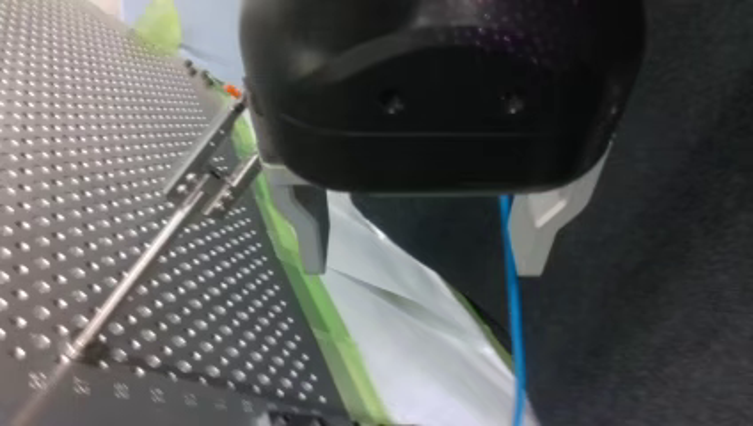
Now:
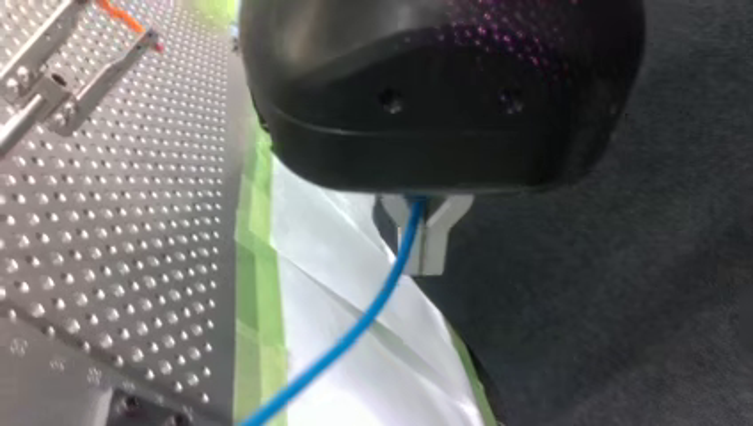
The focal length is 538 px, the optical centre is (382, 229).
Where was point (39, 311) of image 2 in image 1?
[187, 367]
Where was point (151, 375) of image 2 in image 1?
[281, 392]
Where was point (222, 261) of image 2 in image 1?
[279, 280]
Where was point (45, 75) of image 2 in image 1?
[206, 175]
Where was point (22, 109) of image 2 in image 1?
[187, 205]
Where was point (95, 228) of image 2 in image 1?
[186, 282]
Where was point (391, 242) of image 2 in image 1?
[372, 219]
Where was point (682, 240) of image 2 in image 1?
[636, 163]
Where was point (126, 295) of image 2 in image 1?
[234, 332]
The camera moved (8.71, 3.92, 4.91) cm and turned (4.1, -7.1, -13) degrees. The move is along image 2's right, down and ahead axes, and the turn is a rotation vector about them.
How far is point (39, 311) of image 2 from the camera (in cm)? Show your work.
Match in image 1: (187, 367)
Lens distortion: small
Without the rotation = (187, 367) rotated by (-4.1, 7.1, 13) degrees = (227, 363)
Disparity in x = 227 - 39 = 188 px
Pixels from centre = 227 - 382 = -155 px
Depth = (focal length × move right - pixels from centre × move ahead) / disparity = (538 × 8.71 - (-155) × 4.91) / 188 = (4685.98 - (-761.05)) / 188 = 5447.03 / 188 = 29.0 cm
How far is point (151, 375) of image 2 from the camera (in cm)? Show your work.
Match in image 1: (281, 392)
Lens distortion: small
Without the rotation = (281, 392) rotated by (-4.1, 7.1, 13) degrees = (308, 411)
Disparity in x = 308 - 151 = 157 px
Pixels from centre = 308 - 382 = -74 px
Depth = (focal length × move right - pixels from centre × move ahead) / disparity = (538 × 8.71 - (-74) × 4.91) / 157 = (4685.98 - (-363.34)) / 157 = 5049.32 / 157 = 32.2 cm
